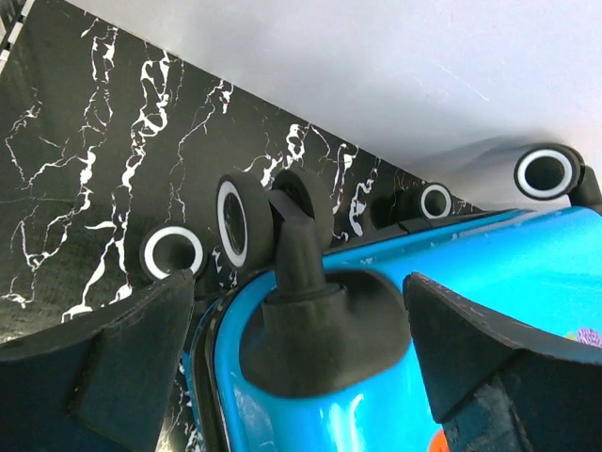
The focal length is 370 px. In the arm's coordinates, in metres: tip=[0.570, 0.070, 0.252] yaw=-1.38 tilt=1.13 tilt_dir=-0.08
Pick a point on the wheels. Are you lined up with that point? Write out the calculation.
Wheels: pixel (246, 218)
Going straight down, the gripper lands at: (177, 288)
Gap right in the image: about -0.011 m (measured parallel to the ground, though from here the point appears right of the landing spot)
Gap up in the image: about 0.029 m
Image right, in the arm's axes = (cos(yaw), sin(yaw)) = (cos(-1.38), sin(-1.38)) = (0.190, -0.982)
Image up, in the arm's axes = (-sin(yaw), cos(yaw)) = (0.982, 0.190)
Move = gap right * image right + gap up * image up = -0.011 * (0.190, -0.982) + 0.029 * (0.982, 0.190) = (0.026, 0.016) m
New position = tip + move = (0.570, 0.070) + (0.026, 0.016) = (0.596, 0.086) m
Distance to move = sqrt(0.026^2 + 0.016^2) = 0.031 m
Lined up (within 0.02 m)? 0.031 >= 0.02, so no
